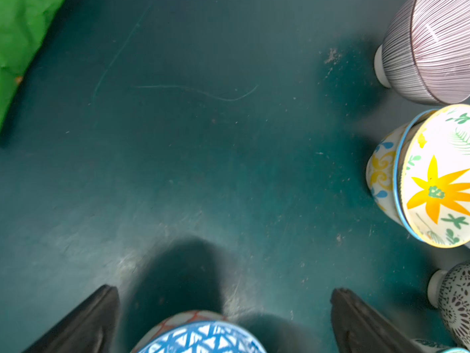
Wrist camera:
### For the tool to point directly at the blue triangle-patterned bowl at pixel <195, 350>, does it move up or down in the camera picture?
down

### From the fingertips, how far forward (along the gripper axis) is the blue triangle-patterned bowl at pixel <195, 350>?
approximately 1.9 cm

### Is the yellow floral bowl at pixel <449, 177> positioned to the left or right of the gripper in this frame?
right

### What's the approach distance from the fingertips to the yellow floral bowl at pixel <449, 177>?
approximately 14.6 cm

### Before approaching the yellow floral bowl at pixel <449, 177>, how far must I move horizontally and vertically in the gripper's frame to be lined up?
23.5 cm right, then 2.1 cm down

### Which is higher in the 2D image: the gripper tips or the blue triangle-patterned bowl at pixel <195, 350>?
the gripper tips

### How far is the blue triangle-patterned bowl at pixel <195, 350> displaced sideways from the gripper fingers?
2.0 cm left

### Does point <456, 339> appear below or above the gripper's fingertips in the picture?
below

